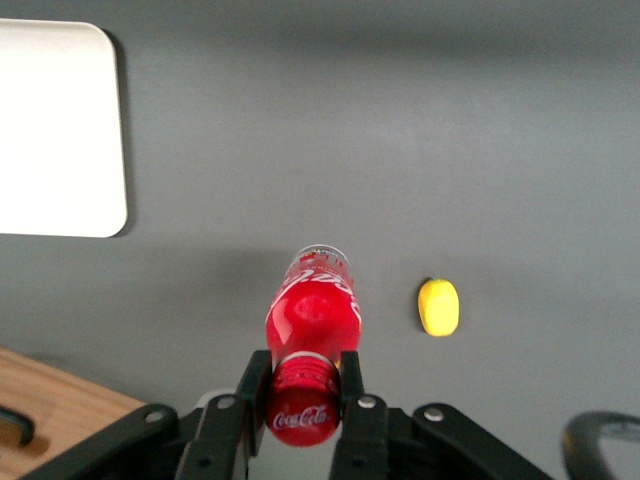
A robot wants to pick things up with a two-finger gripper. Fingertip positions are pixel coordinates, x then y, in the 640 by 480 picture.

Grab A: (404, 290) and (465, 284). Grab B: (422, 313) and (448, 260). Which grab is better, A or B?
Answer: A

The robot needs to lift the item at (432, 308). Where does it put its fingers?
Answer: [[410, 304], [461, 301]]

